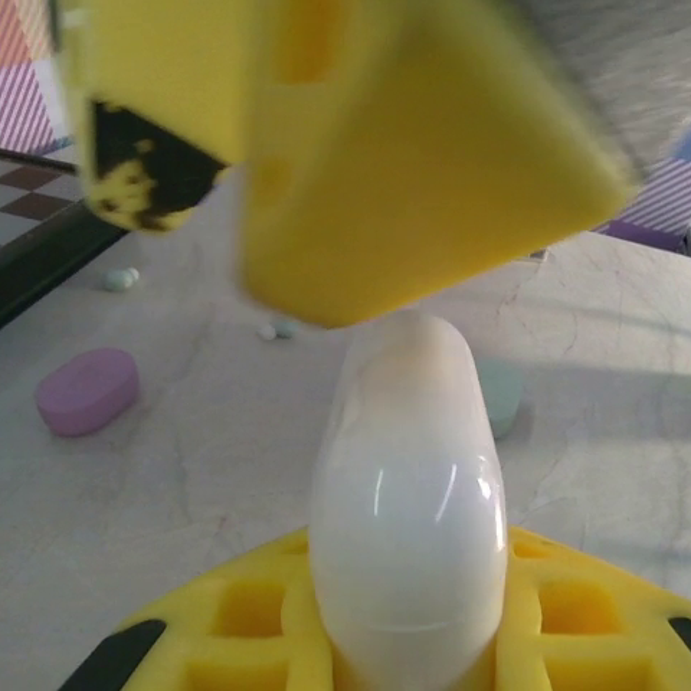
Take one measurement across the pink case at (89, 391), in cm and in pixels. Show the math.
Physical size ≈ 4.4 cm
Edge pixels: (69, 362), (110, 421)
Size in pixels = √((110 − 69)² + (421 − 362)²) = 72 px
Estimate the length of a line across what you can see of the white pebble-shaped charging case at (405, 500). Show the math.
Physical size ≈ 2.2 cm
Edge pixels: (311, 500), (504, 500)
Size in pixels = 504 − 311 = 193 px
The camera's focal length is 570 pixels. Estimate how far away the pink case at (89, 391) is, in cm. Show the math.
Distance = focal length × physical size ÷ size in pixels = 570 × 4.4 ÷ 72 = 34.8 cm
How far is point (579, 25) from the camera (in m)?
0.041
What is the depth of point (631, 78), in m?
0.046
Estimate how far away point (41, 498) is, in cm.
29.5
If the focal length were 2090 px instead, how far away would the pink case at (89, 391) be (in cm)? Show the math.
Distance = focal length × physical size ÷ size in pixels = 2090 × 4.4 ÷ 72 = 127.7 cm
